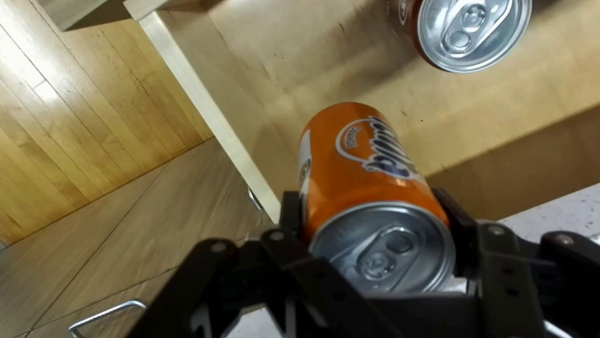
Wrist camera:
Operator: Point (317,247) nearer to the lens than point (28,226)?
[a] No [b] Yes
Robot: b
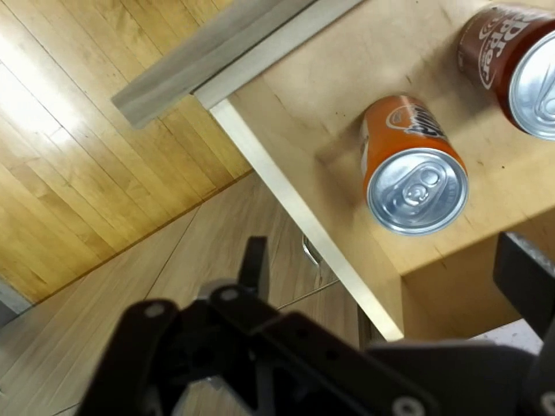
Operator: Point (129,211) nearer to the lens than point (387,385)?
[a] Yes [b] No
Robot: b
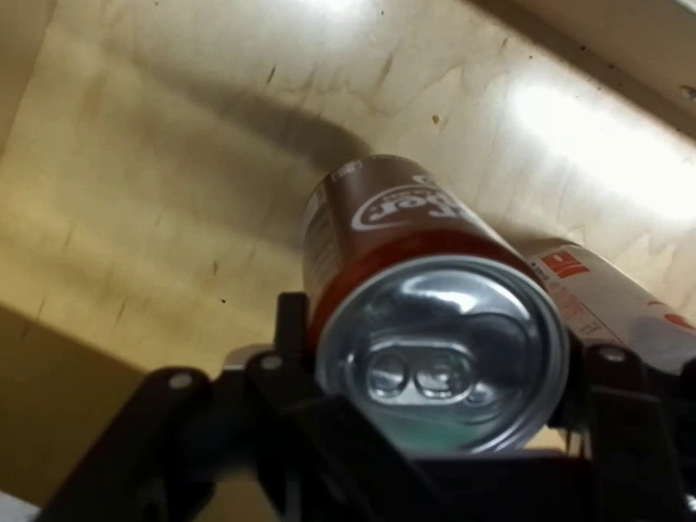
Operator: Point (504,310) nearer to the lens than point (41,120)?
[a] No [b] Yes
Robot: b
